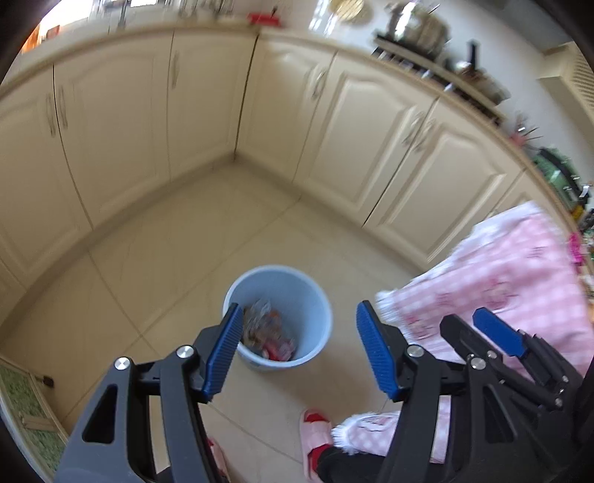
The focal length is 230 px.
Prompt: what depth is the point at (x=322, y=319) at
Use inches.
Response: 20.9 inches

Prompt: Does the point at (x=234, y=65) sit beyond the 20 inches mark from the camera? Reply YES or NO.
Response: YES

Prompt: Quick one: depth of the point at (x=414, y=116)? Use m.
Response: 0.630 meters

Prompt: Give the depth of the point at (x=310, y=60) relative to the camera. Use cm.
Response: 68.5 centimeters

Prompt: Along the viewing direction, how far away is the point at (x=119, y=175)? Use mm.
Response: 639 millimeters

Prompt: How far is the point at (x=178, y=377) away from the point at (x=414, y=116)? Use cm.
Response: 88.4 centimeters

